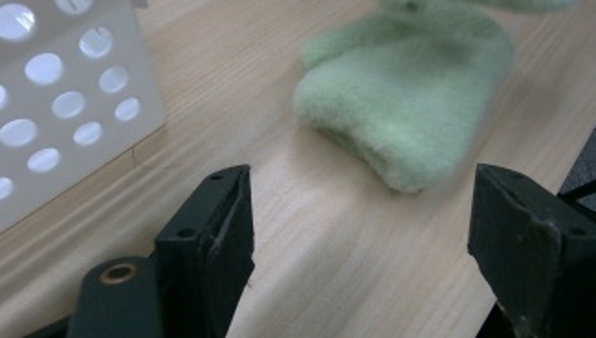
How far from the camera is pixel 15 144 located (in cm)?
12.0

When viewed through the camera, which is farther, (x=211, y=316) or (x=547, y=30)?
(x=547, y=30)

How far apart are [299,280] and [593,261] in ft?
0.310

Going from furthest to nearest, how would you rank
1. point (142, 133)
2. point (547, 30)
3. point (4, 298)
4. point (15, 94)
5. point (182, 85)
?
point (547, 30) > point (182, 85) > point (142, 133) > point (4, 298) > point (15, 94)

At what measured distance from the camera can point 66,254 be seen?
0.456 feet

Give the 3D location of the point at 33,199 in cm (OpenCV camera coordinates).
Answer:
(-8.7, 1.0, 14.0)

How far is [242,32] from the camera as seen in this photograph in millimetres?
201

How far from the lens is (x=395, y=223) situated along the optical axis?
15.0 centimetres

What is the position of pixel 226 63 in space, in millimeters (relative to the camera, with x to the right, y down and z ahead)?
(-33, -49, 189)

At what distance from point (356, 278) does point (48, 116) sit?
10.9 centimetres

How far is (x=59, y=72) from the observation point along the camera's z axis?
0.115 m

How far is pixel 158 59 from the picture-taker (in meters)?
0.188

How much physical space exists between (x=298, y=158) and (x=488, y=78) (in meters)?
0.092

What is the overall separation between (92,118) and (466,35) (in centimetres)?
15.7

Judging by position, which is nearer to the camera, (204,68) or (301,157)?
(301,157)

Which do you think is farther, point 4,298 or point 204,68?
point 204,68

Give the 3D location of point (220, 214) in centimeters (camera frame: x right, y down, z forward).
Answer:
(-1.6, 0.9, 8.4)

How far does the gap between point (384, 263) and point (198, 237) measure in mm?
87

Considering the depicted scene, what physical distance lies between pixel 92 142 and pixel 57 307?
54 millimetres

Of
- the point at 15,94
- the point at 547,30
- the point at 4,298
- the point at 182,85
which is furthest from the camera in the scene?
the point at 547,30

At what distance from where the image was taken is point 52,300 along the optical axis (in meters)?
0.131

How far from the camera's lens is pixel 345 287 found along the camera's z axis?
0.136 meters

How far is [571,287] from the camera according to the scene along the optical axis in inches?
2.31
